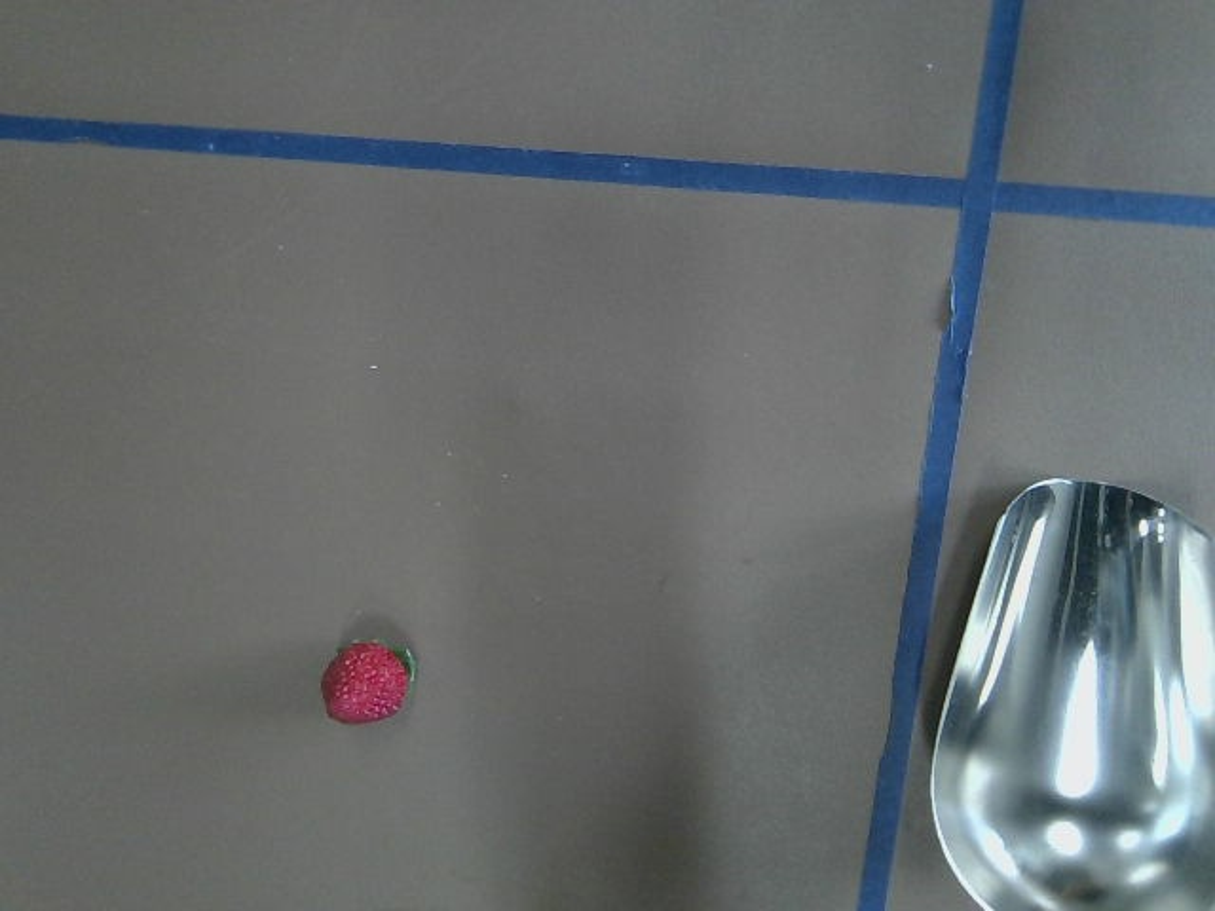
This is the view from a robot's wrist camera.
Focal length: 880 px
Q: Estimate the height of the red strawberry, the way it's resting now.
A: 0.027 meters
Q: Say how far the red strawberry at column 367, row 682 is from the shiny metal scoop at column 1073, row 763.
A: 0.252 meters
